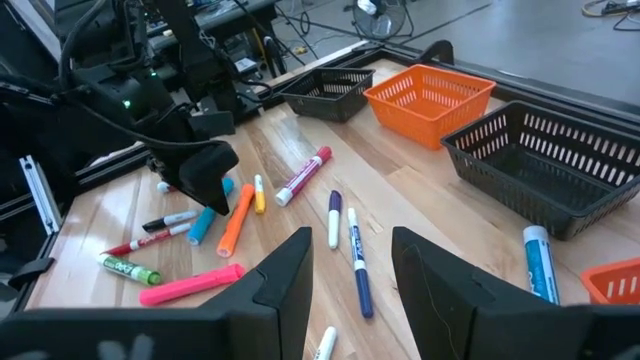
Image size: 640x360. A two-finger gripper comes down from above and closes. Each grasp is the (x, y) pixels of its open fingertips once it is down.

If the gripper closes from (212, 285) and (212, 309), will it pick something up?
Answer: No

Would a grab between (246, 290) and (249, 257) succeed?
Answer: No

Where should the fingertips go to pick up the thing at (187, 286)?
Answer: [[178, 313], [190, 272]]

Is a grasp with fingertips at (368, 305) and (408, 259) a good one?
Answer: No

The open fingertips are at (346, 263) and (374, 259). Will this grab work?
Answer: Yes

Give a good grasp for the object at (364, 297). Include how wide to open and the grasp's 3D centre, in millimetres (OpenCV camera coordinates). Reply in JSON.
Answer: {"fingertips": [[344, 259], [372, 253]], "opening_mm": 30, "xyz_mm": [39, 76, 333]}

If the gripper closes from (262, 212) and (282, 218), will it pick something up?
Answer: No

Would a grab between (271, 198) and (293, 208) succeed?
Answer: No

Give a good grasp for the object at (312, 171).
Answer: [[293, 173], [320, 183]]

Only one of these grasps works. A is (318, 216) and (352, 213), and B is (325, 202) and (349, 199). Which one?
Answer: B

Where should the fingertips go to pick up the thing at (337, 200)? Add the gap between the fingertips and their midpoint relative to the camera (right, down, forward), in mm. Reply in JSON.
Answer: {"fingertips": [[313, 210], [360, 200]], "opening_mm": 59, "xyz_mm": [20, 29, 402]}

